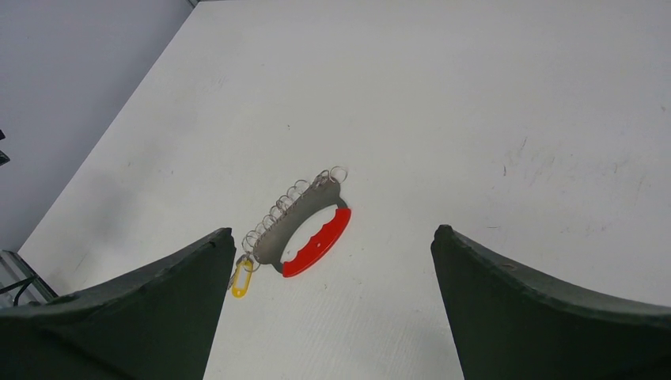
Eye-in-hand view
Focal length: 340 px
**Depth reading at the spot at pixel (196,195)? Use cm.**
56.4 cm

**Please compare the spot at pixel (469,257) and the spot at pixel (273,267) and say which is nearer to the camera.**
the spot at pixel (469,257)

**Estimate the true distance between the spot at pixel (505,128) and the spot at pixel (469,257). Use cm.**
35.4 cm

**how far apart the spot at pixel (171,366) and the spot at pixel (384,179)
Use cm.**
37.1 cm

**Is the spot at pixel (384,179) in front of the spot at pixel (171,366), as seen from the camera? True or false?**
false

